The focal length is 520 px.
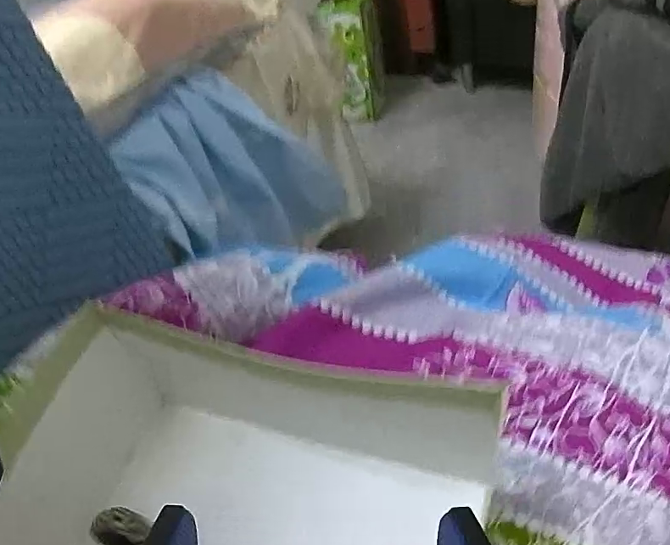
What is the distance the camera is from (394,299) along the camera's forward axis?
0.378 metres

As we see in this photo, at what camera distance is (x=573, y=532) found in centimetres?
23.8

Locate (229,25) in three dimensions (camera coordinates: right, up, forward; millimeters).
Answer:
(-102, 258, 485)

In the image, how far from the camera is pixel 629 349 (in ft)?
0.988

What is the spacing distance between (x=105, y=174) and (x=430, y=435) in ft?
0.914

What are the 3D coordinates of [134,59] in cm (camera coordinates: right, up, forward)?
(-16.0, 18.4, 38.6)

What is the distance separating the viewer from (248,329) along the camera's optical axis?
1.191 feet

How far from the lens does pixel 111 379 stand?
30.8cm

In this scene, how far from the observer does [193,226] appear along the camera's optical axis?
1.436 feet

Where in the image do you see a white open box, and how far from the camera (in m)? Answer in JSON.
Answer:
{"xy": [298, 385], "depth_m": 0.244}

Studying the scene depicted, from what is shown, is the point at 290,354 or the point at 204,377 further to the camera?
the point at 290,354

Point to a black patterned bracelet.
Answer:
(118,527)

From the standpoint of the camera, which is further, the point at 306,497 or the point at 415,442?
the point at 306,497

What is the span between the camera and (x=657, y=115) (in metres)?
0.539

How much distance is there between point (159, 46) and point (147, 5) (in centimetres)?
4.7

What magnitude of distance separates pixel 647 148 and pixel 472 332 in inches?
17.23

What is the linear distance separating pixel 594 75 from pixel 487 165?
0.569m

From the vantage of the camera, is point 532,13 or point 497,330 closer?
point 497,330

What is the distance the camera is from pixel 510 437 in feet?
0.954
